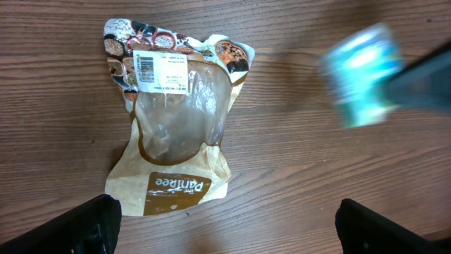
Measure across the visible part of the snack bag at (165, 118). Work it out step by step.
Physical size ≈ 20.8 cm
Edge pixels: (150, 214), (180, 34)
Size in the image = √((180 - 150)² + (214 - 34)²) = 182 px
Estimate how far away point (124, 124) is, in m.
0.271
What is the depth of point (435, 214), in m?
0.438
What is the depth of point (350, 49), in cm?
20.5
